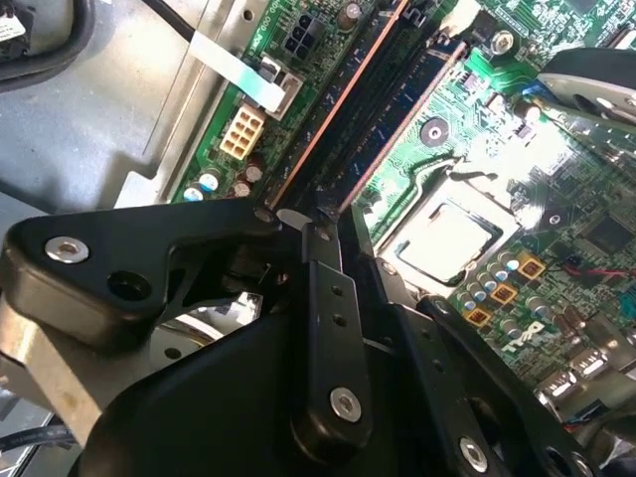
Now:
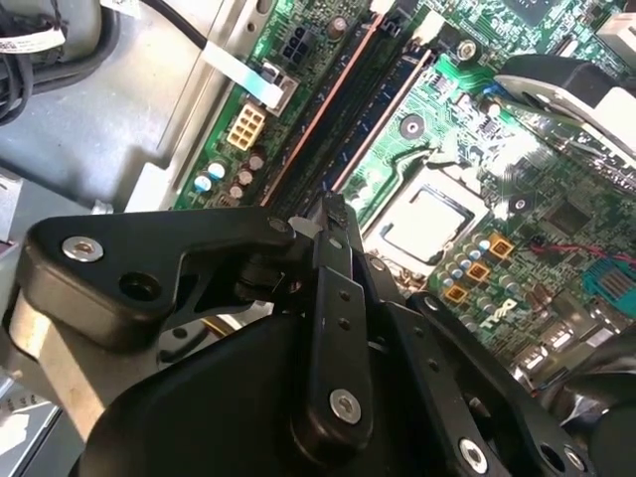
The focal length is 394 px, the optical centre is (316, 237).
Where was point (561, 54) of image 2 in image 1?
[617, 46]
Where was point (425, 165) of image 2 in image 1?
[449, 176]
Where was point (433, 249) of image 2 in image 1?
[454, 270]
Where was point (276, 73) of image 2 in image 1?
[277, 69]
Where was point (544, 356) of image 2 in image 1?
[572, 382]
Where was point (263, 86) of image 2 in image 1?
[262, 86]
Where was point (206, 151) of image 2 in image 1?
[197, 159]
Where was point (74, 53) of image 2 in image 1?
[42, 45]
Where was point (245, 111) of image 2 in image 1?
[241, 115]
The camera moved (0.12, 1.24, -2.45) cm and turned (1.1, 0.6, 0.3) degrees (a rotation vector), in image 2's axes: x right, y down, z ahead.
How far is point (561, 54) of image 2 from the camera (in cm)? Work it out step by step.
In image 1: (617, 46)
Lens distortion: small
Without the rotation = (617, 46) rotated by (-1.1, -0.6, -0.3) degrees = (607, 55)
Parallax in x = 607 − 561 = 46 px
Pixels from centre = 607 − 316 = 291 px
Depth = (focal length × move right − pixels from centre × move ahead) ÷ parallax = (394 × 0.12 − 291 × (-2.45)) ÷ 46 = (47.28 − (-712.95)) ÷ 46 = 760.23 ÷ 46 = 16.5 cm
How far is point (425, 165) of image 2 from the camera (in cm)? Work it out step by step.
In image 1: (449, 176)
Lens distortion: small
Without the rotation = (449, 176) rotated by (-1.1, -0.6, -0.3) degrees = (444, 183)
Parallax in x = 444 − 425 = 19 px
Pixels from centre = 444 − 316 = 128 px
Depth = (focal length × move right − pixels from centre × move ahead) ÷ parallax = (394 × 0.12 − 128 × (-2.45)) ÷ 19 = (47.28 − (-313.6)) ÷ 19 = 360.88 ÷ 19 = 19.0 cm
